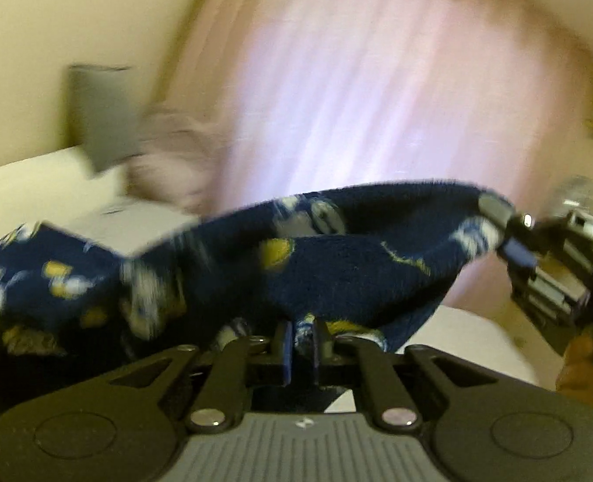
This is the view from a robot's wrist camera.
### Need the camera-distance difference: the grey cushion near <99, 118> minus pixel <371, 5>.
-0.4m

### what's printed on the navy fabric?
scattered white and yellow motifs

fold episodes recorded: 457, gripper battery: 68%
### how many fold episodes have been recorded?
457 fold episodes have been recorded.

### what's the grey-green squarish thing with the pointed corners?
It's a cushion propped up against the wall.

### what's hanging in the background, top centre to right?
a pale pink curtain

